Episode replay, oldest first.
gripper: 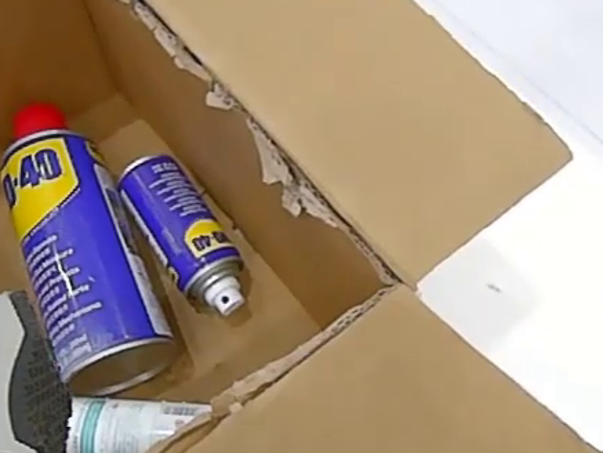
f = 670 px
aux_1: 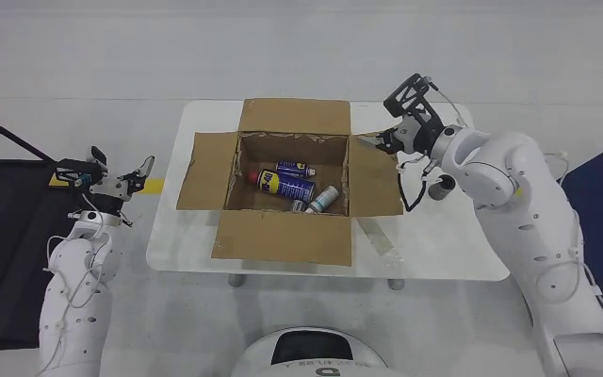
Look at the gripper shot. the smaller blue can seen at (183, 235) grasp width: 4.4 centimeters.
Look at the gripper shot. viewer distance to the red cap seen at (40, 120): 44.3 centimeters.
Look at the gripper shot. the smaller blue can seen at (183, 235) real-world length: 11.9 centimeters.
